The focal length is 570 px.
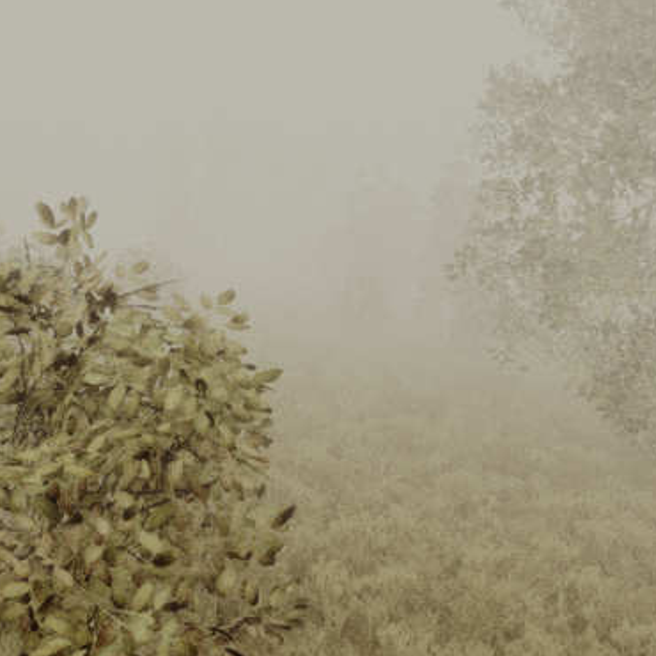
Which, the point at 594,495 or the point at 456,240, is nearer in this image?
the point at 594,495

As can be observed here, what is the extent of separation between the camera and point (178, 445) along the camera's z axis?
3853 mm

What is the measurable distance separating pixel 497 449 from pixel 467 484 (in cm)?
162

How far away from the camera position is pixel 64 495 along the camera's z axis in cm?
284

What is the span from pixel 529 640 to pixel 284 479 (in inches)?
131

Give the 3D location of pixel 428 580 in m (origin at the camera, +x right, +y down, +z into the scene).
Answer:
(1.03, 2.71, 6.33)

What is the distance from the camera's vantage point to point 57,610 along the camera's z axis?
275 centimetres

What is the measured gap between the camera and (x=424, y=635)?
5.60m

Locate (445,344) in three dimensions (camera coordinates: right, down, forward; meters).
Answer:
(3.74, 0.54, 19.35)

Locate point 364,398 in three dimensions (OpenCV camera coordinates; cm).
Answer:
(76, 163, 1347)

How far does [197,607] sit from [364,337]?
49.2 feet

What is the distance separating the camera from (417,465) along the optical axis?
29.7 ft

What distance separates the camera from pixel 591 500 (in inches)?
325

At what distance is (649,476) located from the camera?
9.84 m

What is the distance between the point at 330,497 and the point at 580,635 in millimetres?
3118

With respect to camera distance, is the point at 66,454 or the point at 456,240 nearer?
the point at 66,454

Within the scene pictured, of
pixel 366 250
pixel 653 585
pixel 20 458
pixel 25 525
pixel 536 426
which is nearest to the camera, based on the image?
pixel 20 458

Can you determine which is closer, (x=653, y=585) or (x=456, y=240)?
(x=653, y=585)

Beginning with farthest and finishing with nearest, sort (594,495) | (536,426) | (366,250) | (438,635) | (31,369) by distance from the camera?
(366,250) > (536,426) > (594,495) > (438,635) > (31,369)

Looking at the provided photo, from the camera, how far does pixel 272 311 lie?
22429mm

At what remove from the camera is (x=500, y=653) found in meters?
5.65
